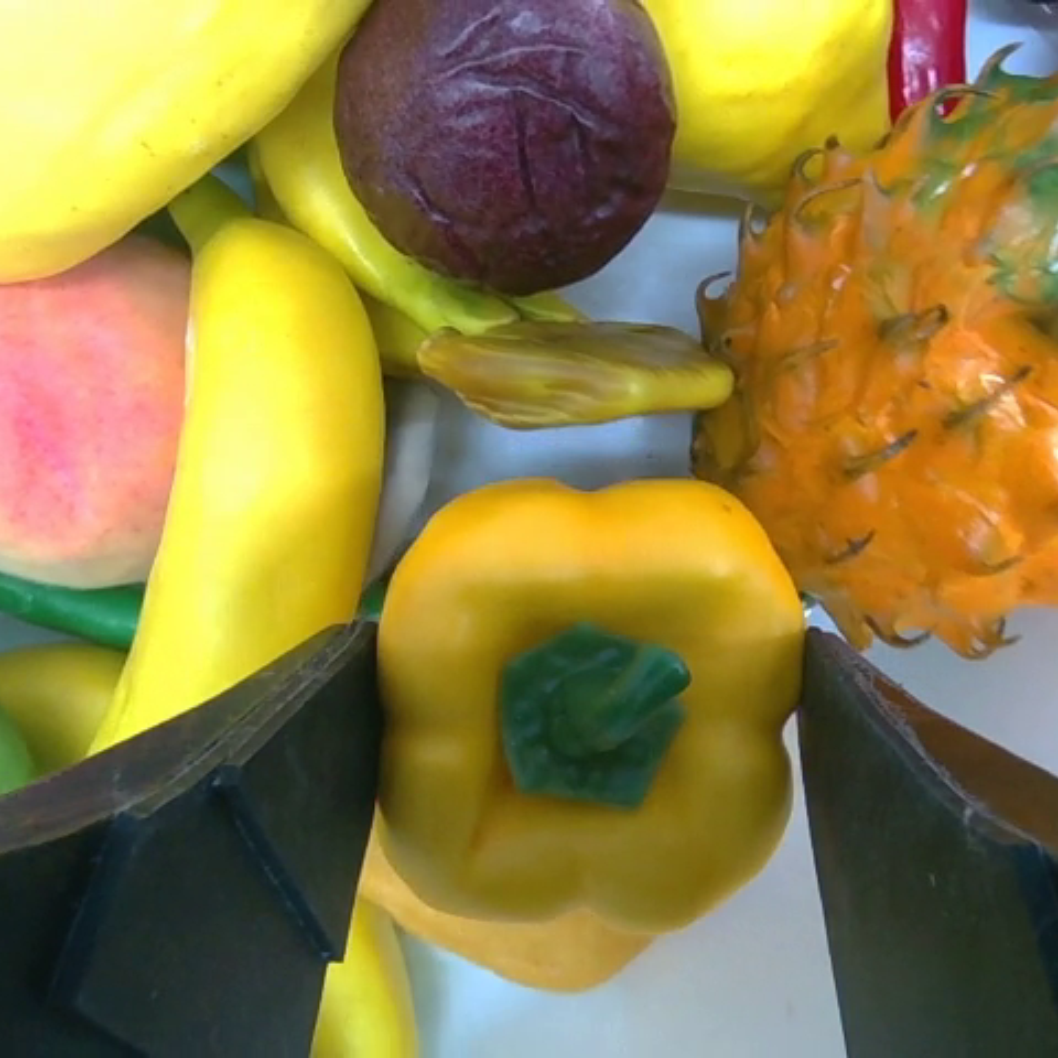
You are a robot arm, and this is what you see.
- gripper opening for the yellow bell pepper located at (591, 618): 5.8 cm
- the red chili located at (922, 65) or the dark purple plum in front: the dark purple plum
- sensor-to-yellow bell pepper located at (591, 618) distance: 13.2 cm
